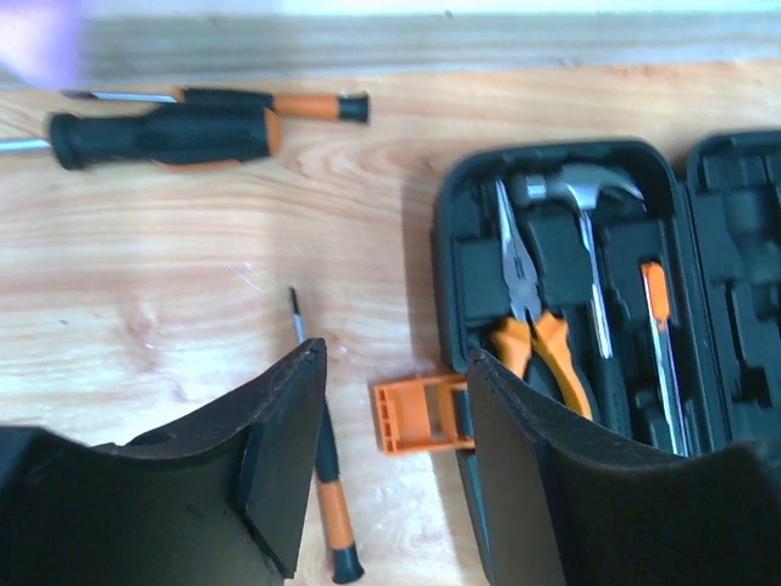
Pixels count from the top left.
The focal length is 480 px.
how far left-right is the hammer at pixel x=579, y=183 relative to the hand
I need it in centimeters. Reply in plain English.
The lateral move that lines the hand up with the hammer at pixel x=579, y=183 is 9.6 centimeters to the right.
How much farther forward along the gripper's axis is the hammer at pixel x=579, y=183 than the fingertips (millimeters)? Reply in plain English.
Moving straight along its axis, the tool tip reaches the level of the hammer at pixel x=579, y=183 after 133 millimeters.
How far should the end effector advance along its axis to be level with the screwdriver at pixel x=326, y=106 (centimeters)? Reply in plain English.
Ignoring sideways offset, the screwdriver at pixel x=326, y=106 is ahead of the fingertips along the tool axis by 14.6 centimeters.
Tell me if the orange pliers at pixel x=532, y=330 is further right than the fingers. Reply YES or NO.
YES
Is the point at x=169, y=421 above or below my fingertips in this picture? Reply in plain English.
The point at x=169, y=421 appears below the fingertips in the picture.
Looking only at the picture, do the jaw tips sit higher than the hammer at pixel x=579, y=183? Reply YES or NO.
NO.
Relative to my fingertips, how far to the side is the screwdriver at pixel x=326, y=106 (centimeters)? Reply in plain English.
The lateral shift required before the jaws line up with the screwdriver at pixel x=326, y=106 is 3.9 centimeters to the left.
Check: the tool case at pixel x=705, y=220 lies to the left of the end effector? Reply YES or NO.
NO
